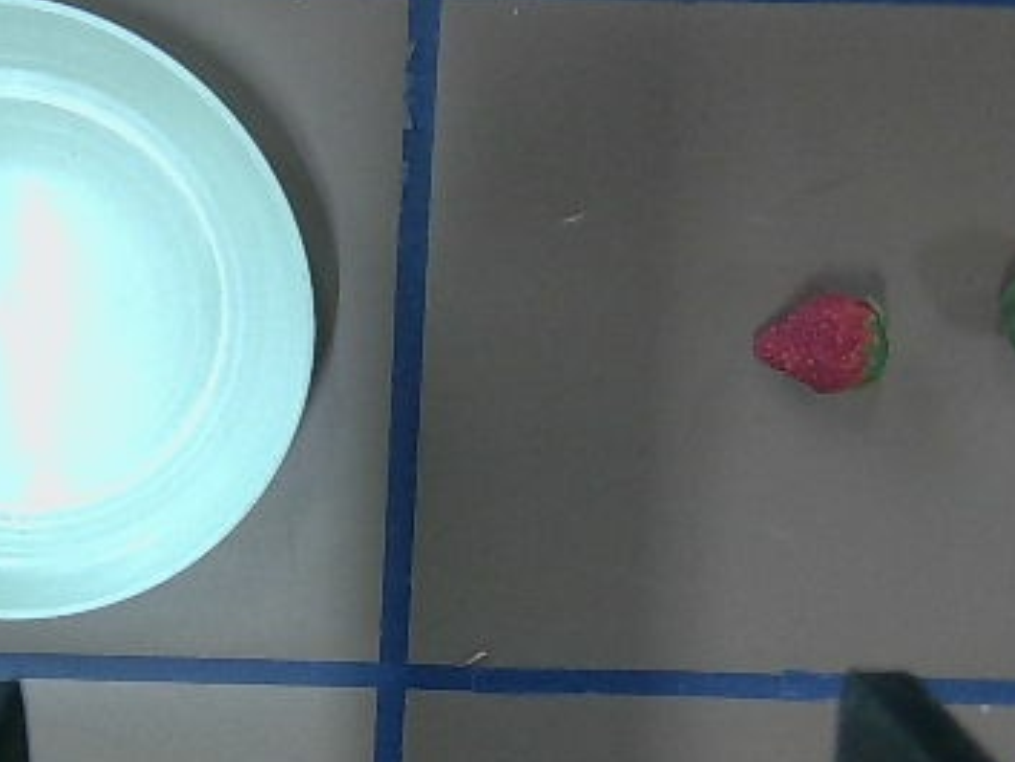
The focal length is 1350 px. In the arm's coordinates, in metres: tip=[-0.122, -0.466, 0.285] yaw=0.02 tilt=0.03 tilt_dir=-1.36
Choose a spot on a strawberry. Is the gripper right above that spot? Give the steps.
Strawberry: at (832, 340)
Going straight down, the gripper lands at: (382, 289)
Offset right in the image: about 0.137 m
Offset up in the image: about -0.014 m
Image right, in the arm's axes = (cos(yaw), sin(yaw)) = (cos(0.02), sin(0.02)) = (1.000, 0.020)
Image up, in the arm's axes = (-sin(yaw), cos(yaw)) = (-0.020, 1.000)
Move = offset right * image right + offset up * image up = 0.137 * (1.000, 0.020) + (-0.014) * (-0.020, 1.000) = (0.137, -0.011) m
Target = tip + move = (-0.122, -0.466) + (0.137, -0.011) = (0.015, -0.477) m
Length of the move = sqrt(0.137^2 + (-0.011)^2) = 0.137 m
Lined up (within 0.02 m)? 0.137 >= 0.02, so no
